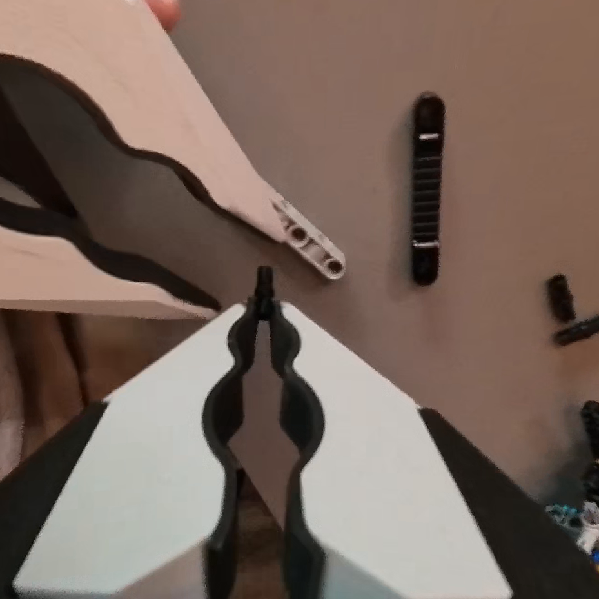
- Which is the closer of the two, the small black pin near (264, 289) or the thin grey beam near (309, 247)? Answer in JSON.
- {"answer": "small black pin"}
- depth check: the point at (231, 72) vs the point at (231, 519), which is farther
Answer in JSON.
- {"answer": "point at (231, 72)"}
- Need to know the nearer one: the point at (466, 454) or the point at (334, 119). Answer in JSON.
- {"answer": "point at (466, 454)"}
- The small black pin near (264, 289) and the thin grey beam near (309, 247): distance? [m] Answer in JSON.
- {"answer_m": 0.035}
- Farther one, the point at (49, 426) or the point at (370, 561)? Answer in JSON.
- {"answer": "point at (49, 426)"}
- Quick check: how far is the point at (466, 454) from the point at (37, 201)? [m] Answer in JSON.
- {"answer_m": 0.170}
